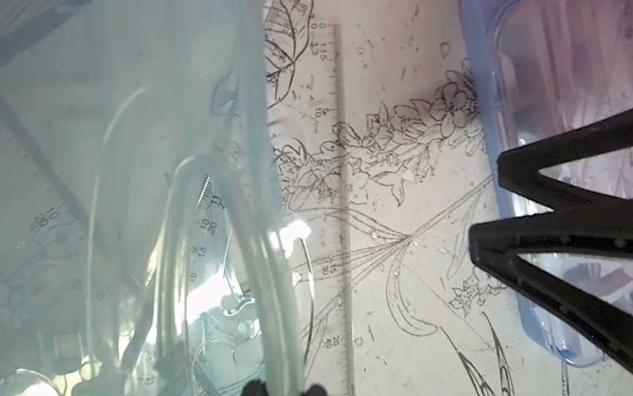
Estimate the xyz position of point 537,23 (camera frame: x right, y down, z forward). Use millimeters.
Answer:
(96, -73, 211)

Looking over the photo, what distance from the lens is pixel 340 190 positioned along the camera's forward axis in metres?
0.221

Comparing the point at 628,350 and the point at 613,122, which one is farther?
the point at 613,122

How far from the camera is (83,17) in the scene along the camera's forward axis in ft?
0.552

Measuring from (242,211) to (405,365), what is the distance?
11.7 centimetres

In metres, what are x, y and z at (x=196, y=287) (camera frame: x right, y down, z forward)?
(-0.052, 0.034, 0.208)

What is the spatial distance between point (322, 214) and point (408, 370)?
9.4 cm

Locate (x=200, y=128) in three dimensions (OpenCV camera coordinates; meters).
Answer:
(-0.048, -0.028, 0.193)

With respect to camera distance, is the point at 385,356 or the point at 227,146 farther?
the point at 385,356

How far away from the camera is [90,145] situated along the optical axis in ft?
0.591

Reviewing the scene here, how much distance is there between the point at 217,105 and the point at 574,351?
0.213m

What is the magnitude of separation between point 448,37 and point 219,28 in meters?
0.108

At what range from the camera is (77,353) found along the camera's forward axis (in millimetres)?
198

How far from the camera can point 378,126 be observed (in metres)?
0.221

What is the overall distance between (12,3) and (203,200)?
9.9 centimetres

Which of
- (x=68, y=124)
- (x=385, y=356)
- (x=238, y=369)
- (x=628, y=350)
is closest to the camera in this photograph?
(x=628, y=350)

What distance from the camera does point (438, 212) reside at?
0.242m

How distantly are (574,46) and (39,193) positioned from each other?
0.777 ft

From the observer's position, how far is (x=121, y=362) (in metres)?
0.205

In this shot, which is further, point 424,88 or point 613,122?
point 424,88

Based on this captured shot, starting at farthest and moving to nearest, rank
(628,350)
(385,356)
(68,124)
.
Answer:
1. (385,356)
2. (68,124)
3. (628,350)

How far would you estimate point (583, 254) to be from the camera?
0.476ft

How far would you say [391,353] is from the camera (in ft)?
0.827
